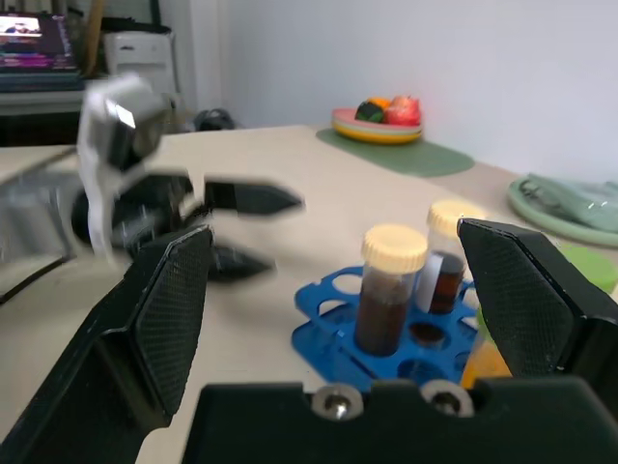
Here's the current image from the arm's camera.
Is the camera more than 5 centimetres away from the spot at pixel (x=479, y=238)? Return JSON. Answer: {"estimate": true}
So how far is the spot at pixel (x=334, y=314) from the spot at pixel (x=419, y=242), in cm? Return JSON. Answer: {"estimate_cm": 8.6}
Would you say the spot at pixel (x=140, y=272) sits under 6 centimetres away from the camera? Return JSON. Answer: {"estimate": false}
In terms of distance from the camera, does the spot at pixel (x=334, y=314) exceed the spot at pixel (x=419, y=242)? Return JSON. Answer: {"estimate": true}
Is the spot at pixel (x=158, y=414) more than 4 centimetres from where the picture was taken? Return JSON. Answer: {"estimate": true}
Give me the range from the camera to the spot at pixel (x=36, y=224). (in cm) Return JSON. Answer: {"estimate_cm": 23.3}
